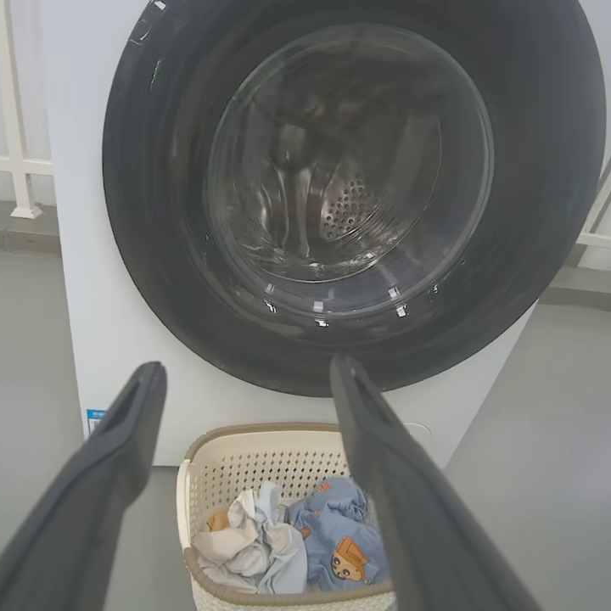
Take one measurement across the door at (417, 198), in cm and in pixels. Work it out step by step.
Physical size ≈ 46.7 cm
Opposite edges: (105, 198), (593, 198)
Apparent size = 593 - 105 = 488 px
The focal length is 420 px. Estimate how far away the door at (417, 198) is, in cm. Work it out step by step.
Distance from the camera = focal length * physical size / apparent size = 420 * 46.7 / 488 = 40.2 cm
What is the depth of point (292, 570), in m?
0.492
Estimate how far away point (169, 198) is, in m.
0.411
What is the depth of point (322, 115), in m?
0.431
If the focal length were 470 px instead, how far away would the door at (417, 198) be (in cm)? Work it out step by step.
Distance from the camera = focal length * physical size / apparent size = 470 * 46.7 / 488 = 45.0 cm
